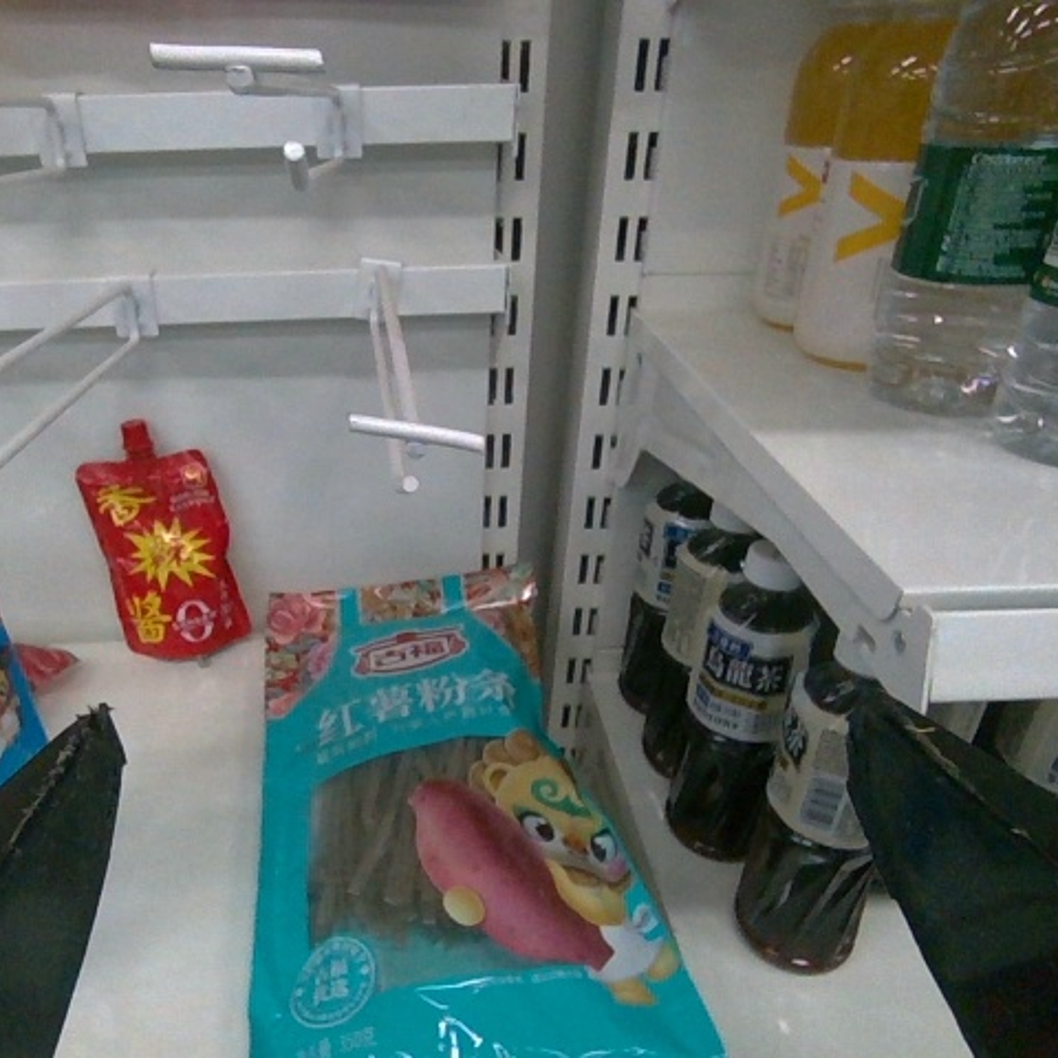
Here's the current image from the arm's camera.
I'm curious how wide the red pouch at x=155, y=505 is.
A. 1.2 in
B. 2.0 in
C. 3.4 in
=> C.
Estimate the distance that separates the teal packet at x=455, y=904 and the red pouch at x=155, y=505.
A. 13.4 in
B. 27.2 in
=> A.
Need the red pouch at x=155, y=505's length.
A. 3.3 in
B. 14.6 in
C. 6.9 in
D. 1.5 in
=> C.
